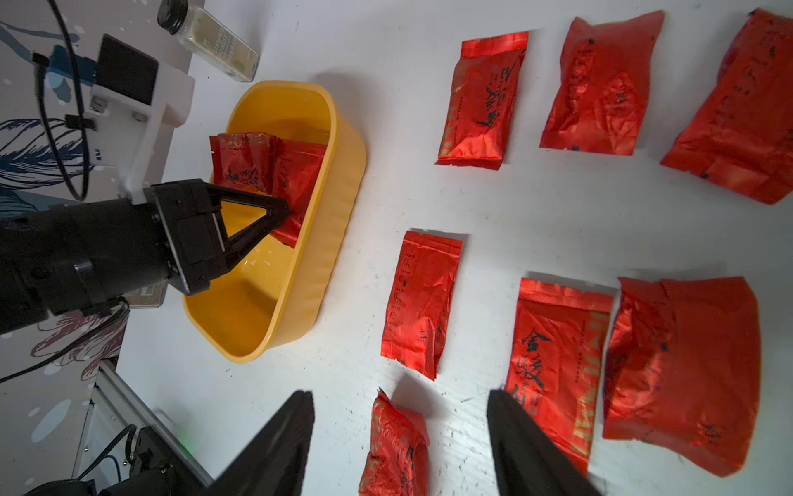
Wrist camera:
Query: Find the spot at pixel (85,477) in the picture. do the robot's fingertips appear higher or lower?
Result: The robot's fingertips are higher in the picture.
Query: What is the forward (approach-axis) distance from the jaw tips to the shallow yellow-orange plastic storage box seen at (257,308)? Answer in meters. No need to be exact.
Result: Close to 0.19 meters.
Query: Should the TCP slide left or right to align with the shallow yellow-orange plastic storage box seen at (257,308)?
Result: Left.
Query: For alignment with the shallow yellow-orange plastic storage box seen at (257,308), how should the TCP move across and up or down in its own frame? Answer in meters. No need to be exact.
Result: It's 0.16 meters to the left and 0.12 meters down.
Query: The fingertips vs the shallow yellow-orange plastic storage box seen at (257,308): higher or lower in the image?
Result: The fingertips are lower in the image.
